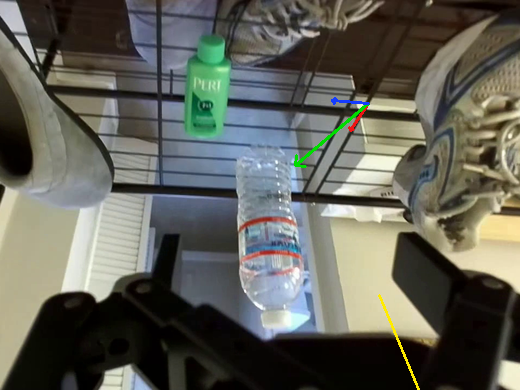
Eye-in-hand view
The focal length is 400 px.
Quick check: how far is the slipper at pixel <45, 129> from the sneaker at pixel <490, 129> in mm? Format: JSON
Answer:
{"result_mm": 381}
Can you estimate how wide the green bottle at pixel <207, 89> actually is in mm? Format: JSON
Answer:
{"result_mm": 40}
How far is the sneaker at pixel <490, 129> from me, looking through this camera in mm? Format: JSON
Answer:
{"result_mm": 338}
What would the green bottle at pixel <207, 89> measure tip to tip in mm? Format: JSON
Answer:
{"result_mm": 100}
